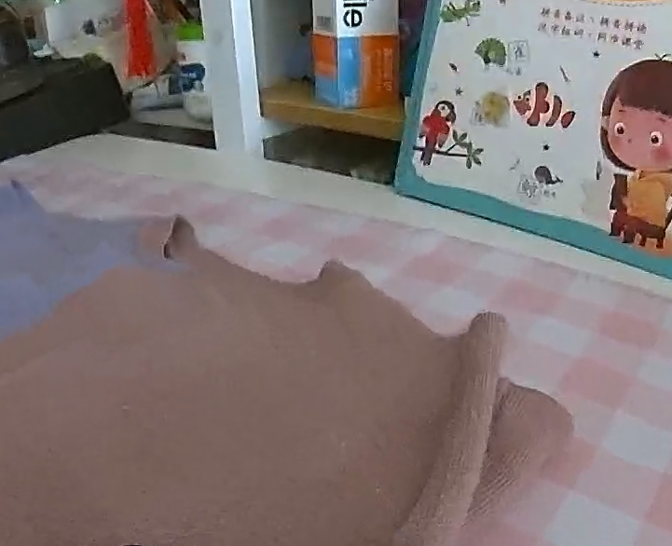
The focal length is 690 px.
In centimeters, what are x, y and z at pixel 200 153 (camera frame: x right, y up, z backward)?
(-11.3, 10.5, -58.5)

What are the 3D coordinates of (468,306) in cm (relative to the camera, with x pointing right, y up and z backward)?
(6.2, -1.4, -32.4)

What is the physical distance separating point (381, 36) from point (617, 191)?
0.23 m

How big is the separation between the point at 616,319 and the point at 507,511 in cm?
14.6

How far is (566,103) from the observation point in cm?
38.4

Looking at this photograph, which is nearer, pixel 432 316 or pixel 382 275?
pixel 432 316

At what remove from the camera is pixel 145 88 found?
77.4cm

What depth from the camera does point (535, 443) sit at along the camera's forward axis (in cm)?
21.1

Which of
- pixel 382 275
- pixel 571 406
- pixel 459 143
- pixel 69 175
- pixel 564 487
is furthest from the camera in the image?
pixel 69 175

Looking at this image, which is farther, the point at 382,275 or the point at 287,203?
the point at 287,203

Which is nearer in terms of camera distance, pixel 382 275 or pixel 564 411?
pixel 564 411

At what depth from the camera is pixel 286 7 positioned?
0.59 metres

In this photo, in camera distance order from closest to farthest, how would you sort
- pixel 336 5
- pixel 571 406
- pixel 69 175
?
1. pixel 571 406
2. pixel 336 5
3. pixel 69 175

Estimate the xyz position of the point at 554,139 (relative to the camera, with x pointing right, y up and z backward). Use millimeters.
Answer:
(127, 81, -390)

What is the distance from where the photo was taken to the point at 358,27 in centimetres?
49.7

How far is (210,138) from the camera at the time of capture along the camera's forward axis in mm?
658

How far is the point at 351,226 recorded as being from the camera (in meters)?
0.42

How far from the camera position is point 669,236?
349 millimetres

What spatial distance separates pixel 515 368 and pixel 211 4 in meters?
0.40

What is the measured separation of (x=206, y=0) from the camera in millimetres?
532

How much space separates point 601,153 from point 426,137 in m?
0.12

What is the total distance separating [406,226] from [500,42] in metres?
0.13

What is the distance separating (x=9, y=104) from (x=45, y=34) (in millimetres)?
254
